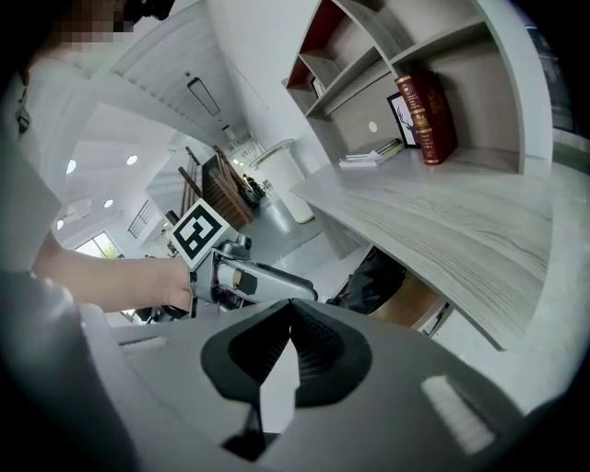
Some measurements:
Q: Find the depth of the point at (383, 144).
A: Approximately 45.3 centimeters
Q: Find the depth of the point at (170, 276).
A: Approximately 13.1 centimeters
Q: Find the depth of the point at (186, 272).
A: Approximately 13.4 centimeters
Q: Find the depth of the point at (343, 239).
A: Approximately 104.3 centimeters
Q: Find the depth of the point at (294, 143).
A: Approximately 151.4 centimeters
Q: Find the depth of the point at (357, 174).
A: Approximately 46.4 centimeters
